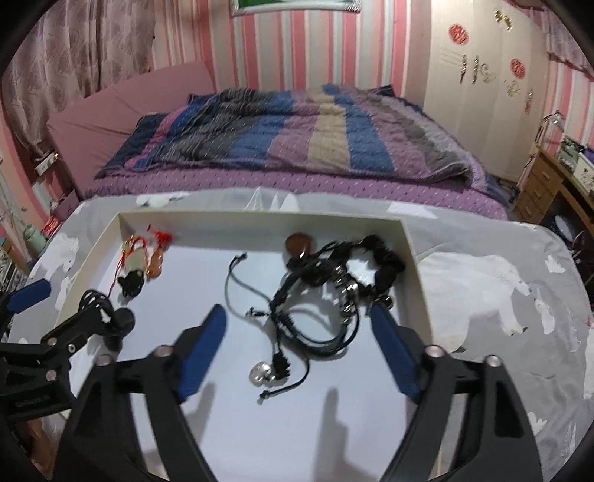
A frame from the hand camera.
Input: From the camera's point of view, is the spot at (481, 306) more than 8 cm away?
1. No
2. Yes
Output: 2. Yes
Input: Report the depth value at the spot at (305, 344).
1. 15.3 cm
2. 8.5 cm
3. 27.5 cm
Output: 1. 15.3 cm
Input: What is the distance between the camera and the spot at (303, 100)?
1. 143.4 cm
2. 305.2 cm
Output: 1. 143.4 cm
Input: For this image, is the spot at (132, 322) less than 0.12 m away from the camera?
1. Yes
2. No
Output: 2. No
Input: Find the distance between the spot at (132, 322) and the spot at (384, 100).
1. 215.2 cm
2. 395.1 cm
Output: 1. 215.2 cm
